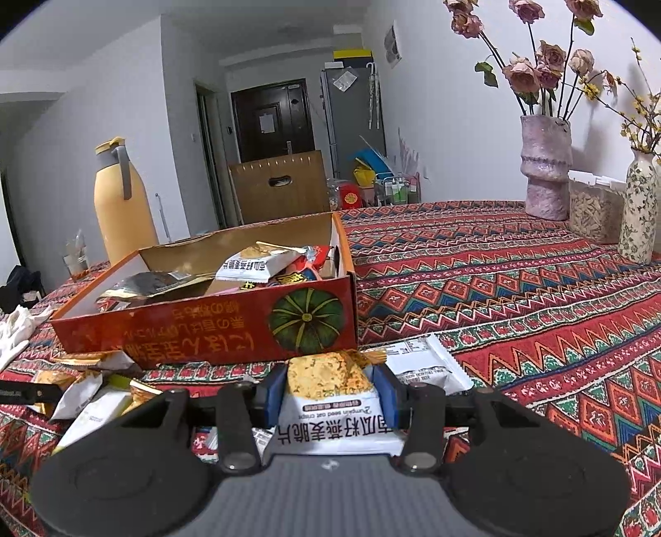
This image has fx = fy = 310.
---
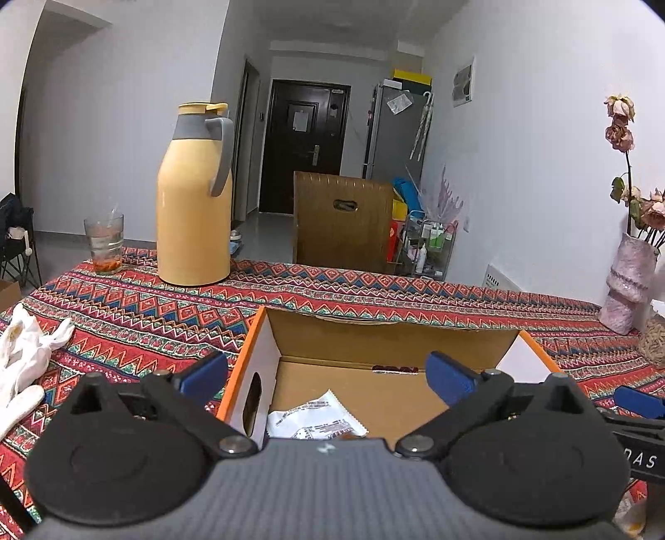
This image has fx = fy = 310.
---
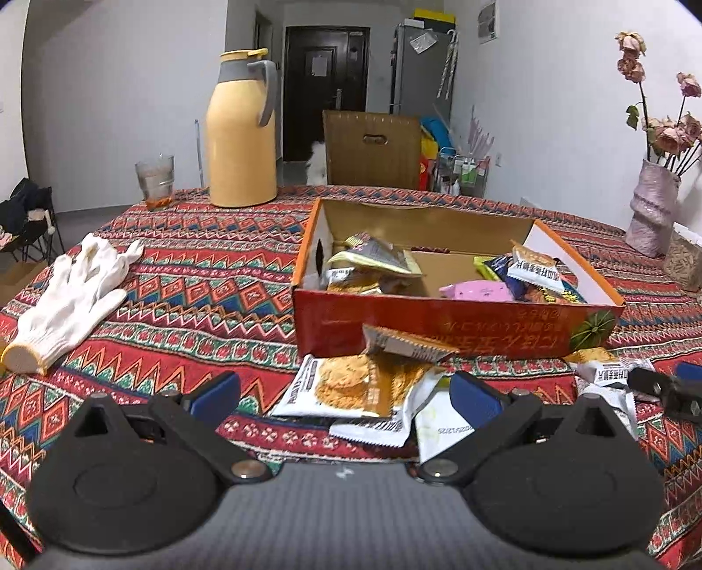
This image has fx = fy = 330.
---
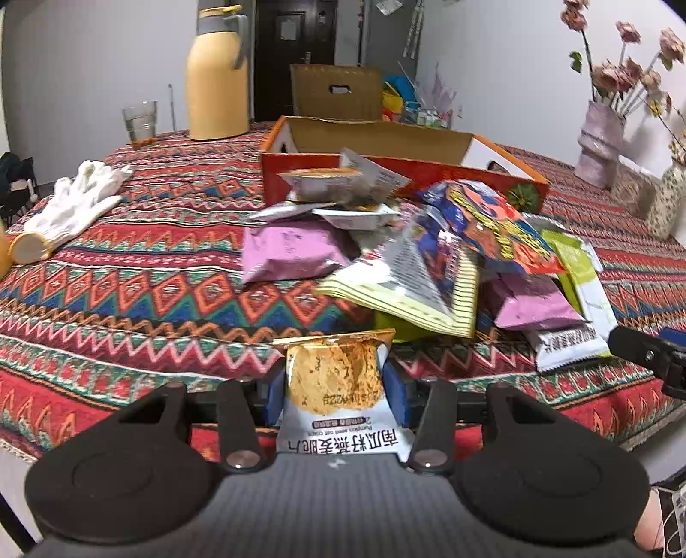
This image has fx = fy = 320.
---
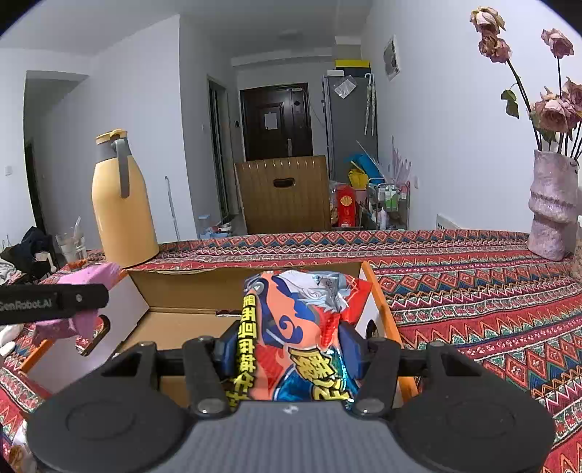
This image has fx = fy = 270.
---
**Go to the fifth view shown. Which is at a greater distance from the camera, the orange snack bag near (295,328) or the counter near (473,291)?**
The counter.

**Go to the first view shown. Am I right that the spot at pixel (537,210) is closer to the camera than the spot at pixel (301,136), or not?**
Yes.

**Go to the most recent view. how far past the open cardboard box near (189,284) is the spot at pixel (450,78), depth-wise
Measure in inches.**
22.3 inches.

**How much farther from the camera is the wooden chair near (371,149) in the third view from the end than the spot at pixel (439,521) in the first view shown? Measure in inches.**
43.5 inches.

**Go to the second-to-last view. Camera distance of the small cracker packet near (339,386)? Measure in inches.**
5.0 inches.

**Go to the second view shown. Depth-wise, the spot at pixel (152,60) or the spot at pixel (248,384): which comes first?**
The spot at pixel (248,384).

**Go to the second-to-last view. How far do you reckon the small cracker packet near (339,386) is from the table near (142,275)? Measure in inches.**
8.0 inches.

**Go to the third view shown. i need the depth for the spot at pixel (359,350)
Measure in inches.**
10.4 inches.

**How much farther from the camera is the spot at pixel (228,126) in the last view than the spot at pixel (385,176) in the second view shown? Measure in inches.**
29.7 inches.

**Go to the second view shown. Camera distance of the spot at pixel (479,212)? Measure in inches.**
65.0 inches.

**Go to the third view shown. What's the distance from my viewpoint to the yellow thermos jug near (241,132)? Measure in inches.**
20.2 inches.

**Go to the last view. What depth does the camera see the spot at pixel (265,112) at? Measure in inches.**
163.1 inches.

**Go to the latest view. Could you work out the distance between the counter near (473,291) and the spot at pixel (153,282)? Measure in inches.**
18.2 inches.

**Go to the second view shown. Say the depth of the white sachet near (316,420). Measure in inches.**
9.7 inches.

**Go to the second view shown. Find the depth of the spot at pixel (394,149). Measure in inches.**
108.4 inches.

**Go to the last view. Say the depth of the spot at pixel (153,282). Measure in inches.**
13.2 inches.

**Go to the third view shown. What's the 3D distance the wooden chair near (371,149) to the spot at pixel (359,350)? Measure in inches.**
41.7 inches.

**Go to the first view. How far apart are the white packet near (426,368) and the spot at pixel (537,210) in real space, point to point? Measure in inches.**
23.4 inches.

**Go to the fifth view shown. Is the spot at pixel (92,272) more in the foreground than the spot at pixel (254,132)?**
Yes.

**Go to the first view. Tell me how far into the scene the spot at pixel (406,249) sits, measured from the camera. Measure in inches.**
17.8 inches.

